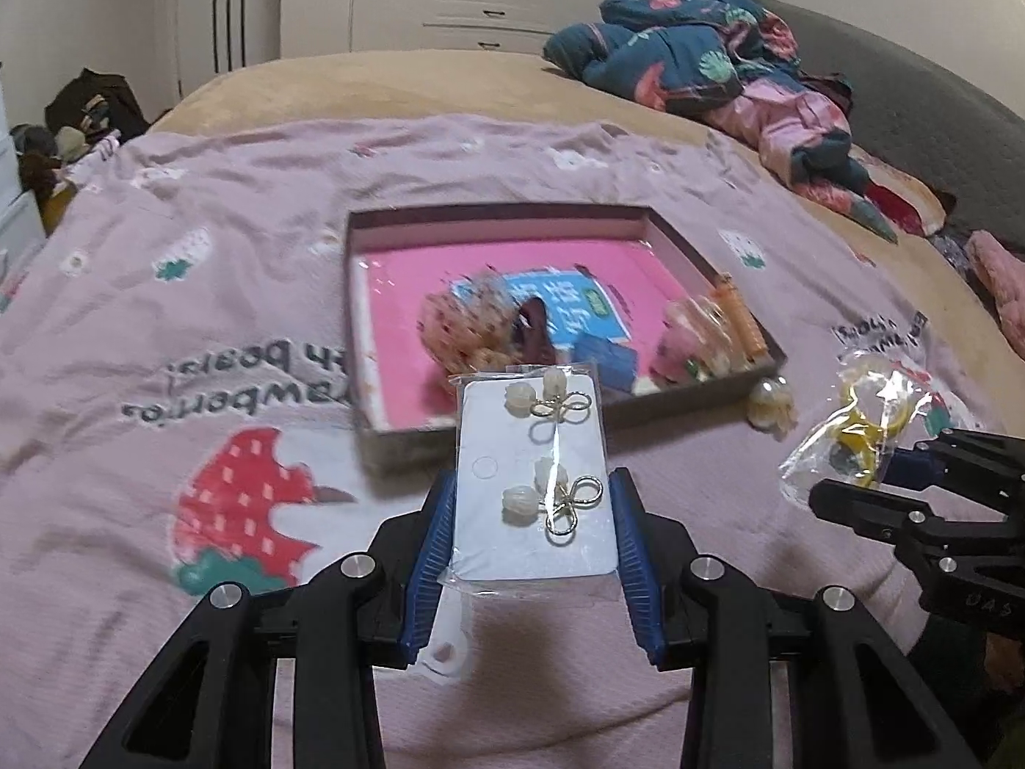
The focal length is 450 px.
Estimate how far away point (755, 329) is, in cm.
30.6
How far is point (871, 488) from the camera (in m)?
0.146
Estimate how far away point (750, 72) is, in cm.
90.9
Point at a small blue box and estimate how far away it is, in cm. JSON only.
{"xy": [614, 360], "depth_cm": 28.4}
